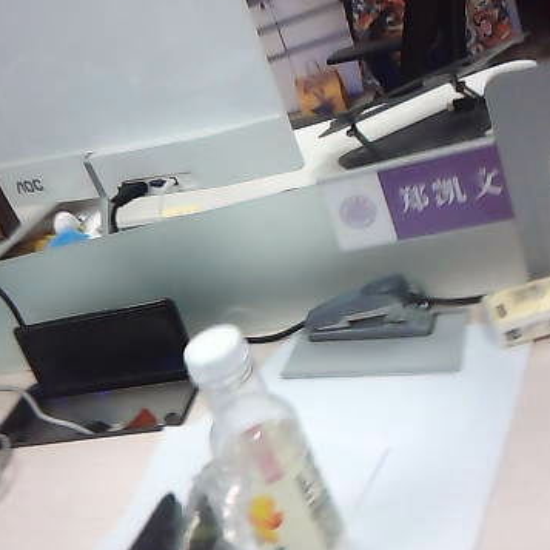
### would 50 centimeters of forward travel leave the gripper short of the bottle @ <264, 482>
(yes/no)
No.

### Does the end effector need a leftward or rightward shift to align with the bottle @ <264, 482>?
right

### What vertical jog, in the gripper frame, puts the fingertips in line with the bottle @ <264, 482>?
29.2 centimeters down.

